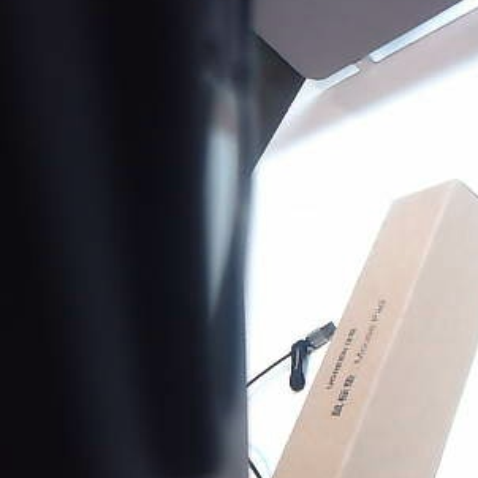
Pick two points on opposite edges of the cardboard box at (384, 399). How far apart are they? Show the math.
True span ≈ 9.1 cm
Edge pixels: (314, 377), (450, 421)
Span in pixels = √((450 - 314)² + (421 - 377)²) = 143 px
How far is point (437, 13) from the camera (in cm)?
84.5
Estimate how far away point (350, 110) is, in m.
0.946
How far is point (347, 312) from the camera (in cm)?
50.8
